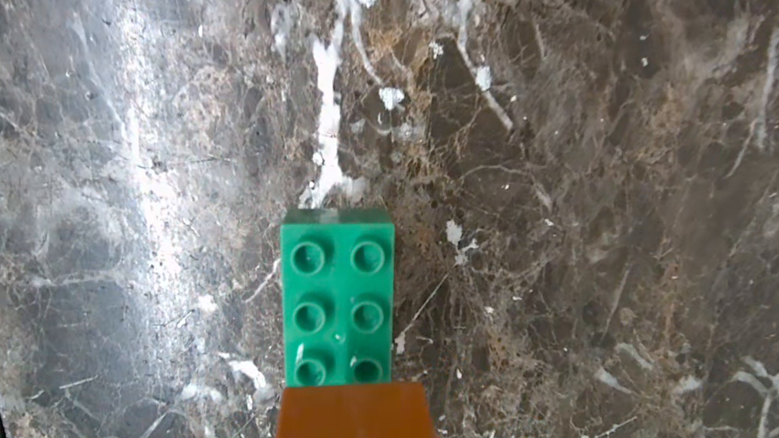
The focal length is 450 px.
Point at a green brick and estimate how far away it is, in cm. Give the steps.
Location: (337, 244)
Edge pixels: (282, 298), (392, 297)
Span in pixels = √((392 - 282)² + (298 - 297)²) = 110 px
Real span ≈ 3.1 cm
Depth = focal length · real span / span in pixels = 450 · 3.1 / 110 = 12.7 cm
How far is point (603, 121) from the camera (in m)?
0.198
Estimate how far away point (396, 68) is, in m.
0.188
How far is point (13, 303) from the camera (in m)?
0.203
